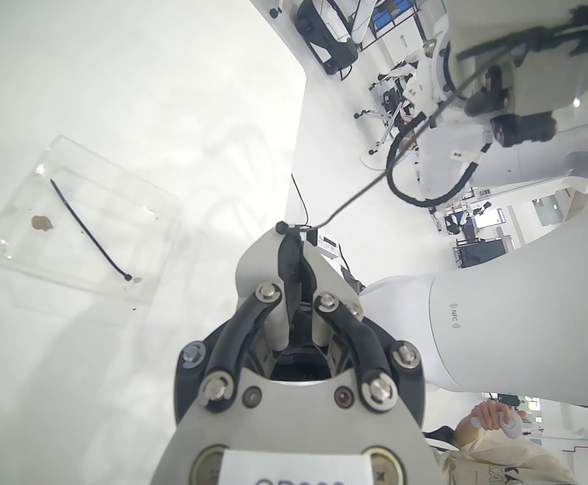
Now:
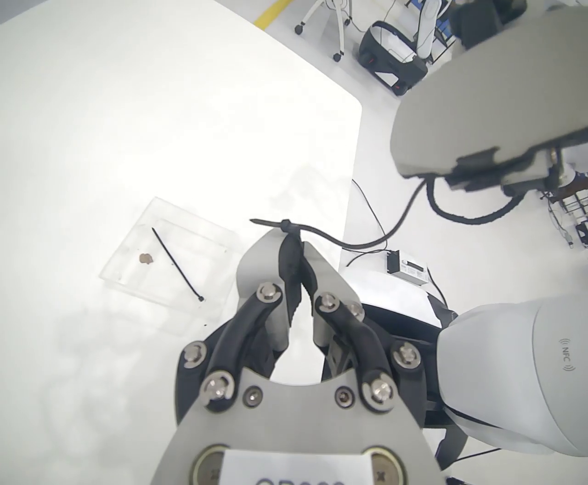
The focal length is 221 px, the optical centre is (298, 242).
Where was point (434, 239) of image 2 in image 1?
[345, 219]
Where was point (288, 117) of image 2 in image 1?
[231, 67]
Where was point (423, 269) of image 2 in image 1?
[336, 244]
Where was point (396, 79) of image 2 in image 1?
[328, 56]
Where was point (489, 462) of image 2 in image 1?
hidden
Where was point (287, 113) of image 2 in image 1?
[230, 61]
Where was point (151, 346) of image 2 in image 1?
[61, 339]
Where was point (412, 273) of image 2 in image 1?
[327, 247]
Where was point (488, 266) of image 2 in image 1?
[382, 244]
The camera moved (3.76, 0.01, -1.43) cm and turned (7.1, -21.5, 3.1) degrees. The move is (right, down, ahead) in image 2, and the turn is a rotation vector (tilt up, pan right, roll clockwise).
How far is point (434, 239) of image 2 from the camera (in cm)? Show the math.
Match in image 1: (345, 219)
Lens distortion: small
Corrected for the turn = (345, 219) rotated by (-7.1, 21.5, -3.1) degrees = (443, 240)
Disparity in x = 443 − 434 = 9 px, too small to triangulate
Depth ≈ 169.0 cm
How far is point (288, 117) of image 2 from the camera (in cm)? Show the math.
Match in image 1: (231, 67)
Lens distortion: too large to triangulate
Depth ≈ 42.1 cm
